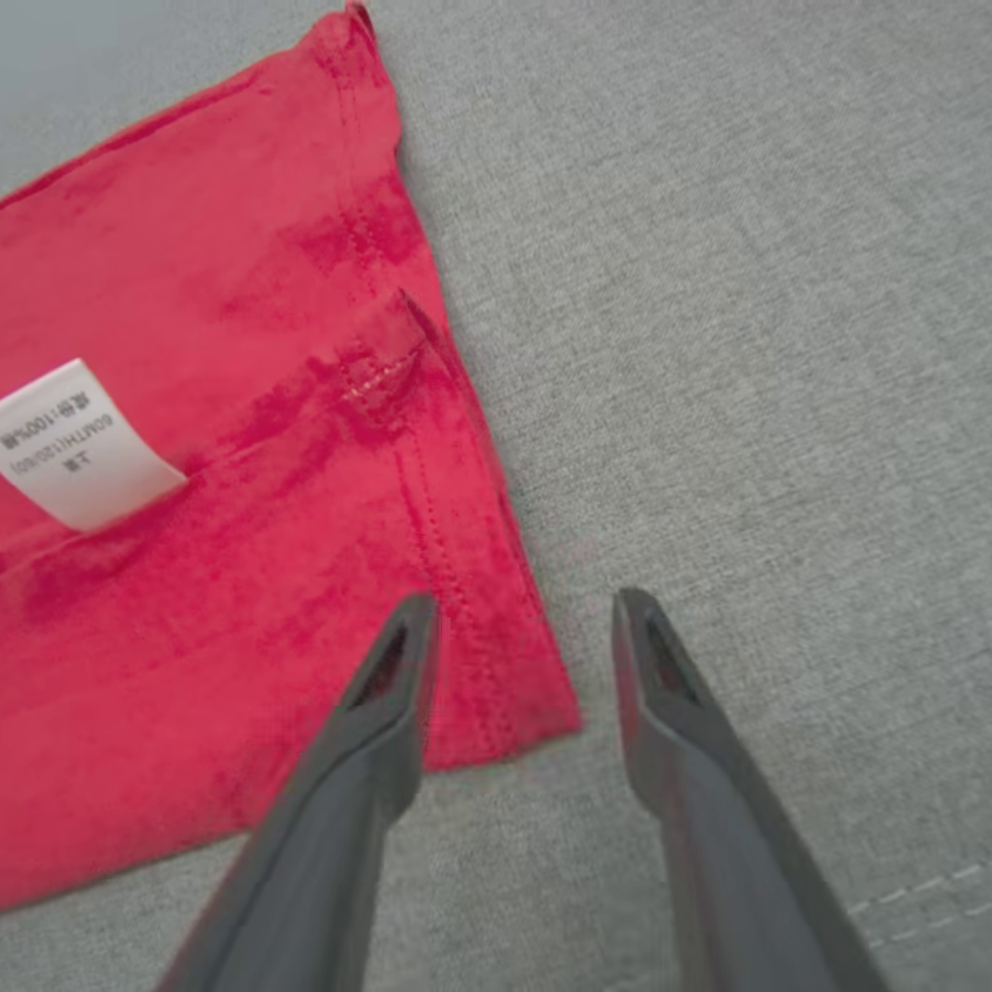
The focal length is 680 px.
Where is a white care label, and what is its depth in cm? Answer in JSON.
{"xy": [70, 441], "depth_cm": 12.7}
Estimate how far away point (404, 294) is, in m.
0.15
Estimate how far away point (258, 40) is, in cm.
24.3
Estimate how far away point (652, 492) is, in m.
0.12
